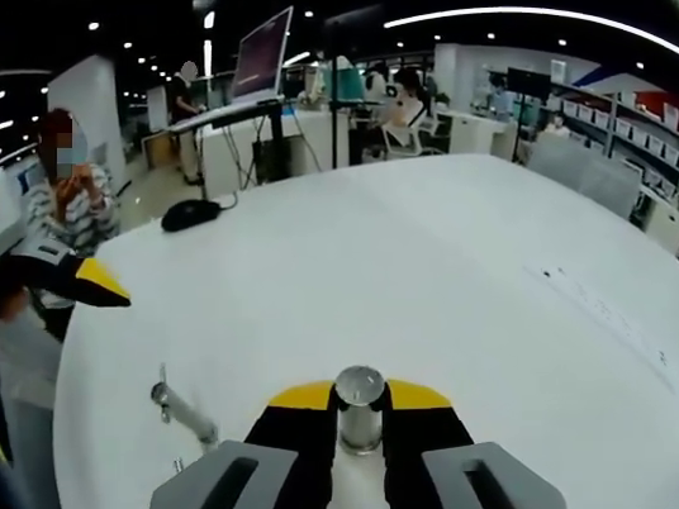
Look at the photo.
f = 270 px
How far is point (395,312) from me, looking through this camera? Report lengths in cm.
About 23.5 centimeters

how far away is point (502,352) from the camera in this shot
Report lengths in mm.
About 186 millimeters

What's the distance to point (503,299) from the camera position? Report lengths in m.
About 0.238 meters

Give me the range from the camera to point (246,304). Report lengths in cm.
About 24.8 centimeters

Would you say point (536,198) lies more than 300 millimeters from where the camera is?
Yes

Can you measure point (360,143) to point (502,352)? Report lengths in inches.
About 86.9 inches

